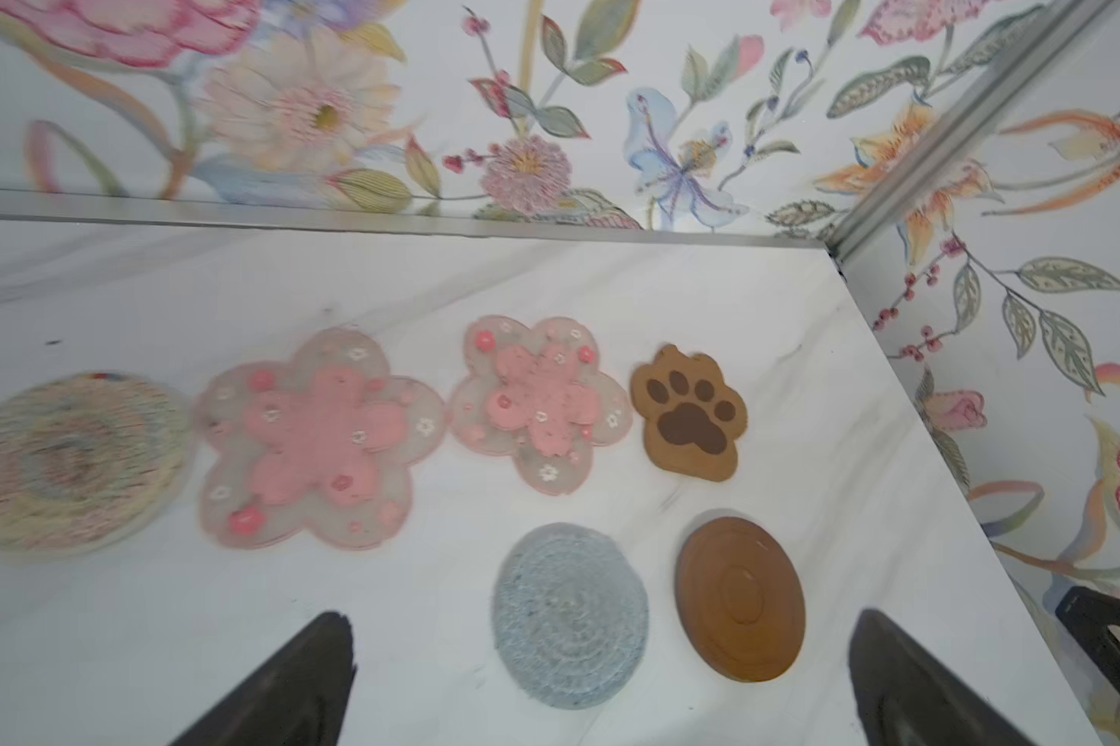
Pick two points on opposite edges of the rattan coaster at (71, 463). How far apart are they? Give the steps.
Real size ≈ 10.1 cm
Endpoints: (45, 384), (91, 549)
Size in the image = sqrt((91 - 45)^2 + (549 - 384)^2) = 171 px
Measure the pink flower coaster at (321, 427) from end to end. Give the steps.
Real size ≈ 13.9 cm
Endpoints: (320, 333), (320, 537)
Size in the image = 537 - 333 = 204 px
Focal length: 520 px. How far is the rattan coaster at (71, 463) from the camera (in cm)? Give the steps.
Depth = focal length * real size / size in the image = 520 * 10.1 / 171 = 30.7 cm
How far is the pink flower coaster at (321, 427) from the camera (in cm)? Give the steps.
Depth = focal length * real size / size in the image = 520 * 13.9 / 204 = 35.4 cm
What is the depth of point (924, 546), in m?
0.497
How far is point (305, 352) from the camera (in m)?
0.377
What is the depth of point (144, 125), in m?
0.376
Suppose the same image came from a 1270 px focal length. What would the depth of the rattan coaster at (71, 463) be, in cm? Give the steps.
Depth = focal length * real size / size in the image = 1270 * 10.1 / 171 = 75.0 cm
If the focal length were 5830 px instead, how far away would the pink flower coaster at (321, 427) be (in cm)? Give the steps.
Depth = focal length * real size / size in the image = 5830 * 13.9 / 204 = 397.2 cm
